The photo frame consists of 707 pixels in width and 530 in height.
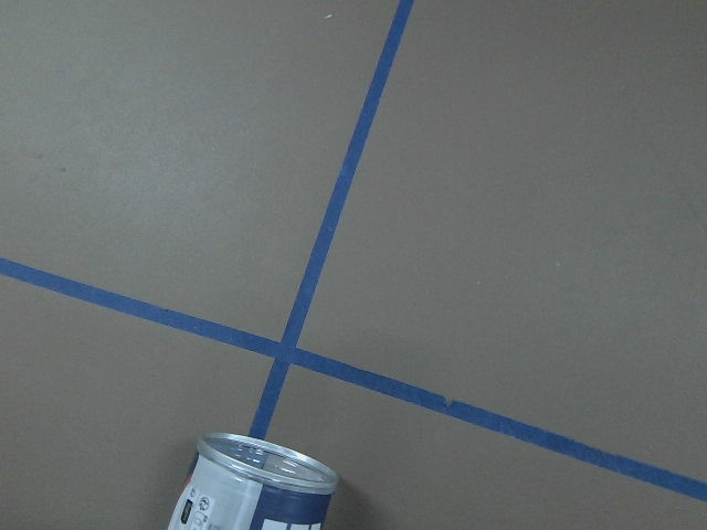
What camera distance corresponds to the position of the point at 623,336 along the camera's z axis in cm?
31.6

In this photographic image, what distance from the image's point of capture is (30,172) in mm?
351

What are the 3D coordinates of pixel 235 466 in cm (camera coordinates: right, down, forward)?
(-5.4, 9.1, 23.5)

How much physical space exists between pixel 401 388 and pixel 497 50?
245mm

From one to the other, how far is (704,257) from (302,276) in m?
0.257

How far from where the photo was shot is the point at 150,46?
372 millimetres

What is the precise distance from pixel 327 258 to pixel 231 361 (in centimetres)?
8.8

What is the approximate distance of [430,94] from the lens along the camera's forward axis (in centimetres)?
35.7

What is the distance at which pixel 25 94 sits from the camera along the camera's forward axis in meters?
0.365

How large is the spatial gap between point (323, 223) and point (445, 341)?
0.109m

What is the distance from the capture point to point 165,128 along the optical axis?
1.168 ft

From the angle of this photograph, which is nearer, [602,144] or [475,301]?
[475,301]

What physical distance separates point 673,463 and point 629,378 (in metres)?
0.053

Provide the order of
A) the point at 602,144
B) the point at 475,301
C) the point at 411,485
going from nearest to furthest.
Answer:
1. the point at 411,485
2. the point at 475,301
3. the point at 602,144

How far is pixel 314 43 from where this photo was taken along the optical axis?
36.9cm

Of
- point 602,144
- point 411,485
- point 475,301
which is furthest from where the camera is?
point 602,144

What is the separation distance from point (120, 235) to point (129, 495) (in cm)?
16.1

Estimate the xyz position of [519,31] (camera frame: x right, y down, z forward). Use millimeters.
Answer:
(119, -169, 368)

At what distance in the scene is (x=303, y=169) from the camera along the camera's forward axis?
346 millimetres

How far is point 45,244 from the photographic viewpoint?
1.110ft

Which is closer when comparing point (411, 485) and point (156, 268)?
point (411, 485)

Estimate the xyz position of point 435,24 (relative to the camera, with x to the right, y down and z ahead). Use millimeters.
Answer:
(59, -175, 371)

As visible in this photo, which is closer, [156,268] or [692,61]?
[156,268]
